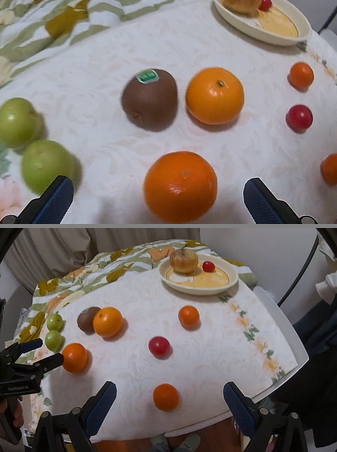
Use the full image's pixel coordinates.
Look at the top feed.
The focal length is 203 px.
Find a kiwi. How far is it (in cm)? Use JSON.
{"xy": [149, 98], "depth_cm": 17.7}
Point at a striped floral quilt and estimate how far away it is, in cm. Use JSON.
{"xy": [30, 5], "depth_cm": 69.8}
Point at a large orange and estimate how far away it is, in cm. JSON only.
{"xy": [180, 187], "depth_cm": 13.4}
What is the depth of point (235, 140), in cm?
19.8
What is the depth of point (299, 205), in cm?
15.9
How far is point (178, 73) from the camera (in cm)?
24.1
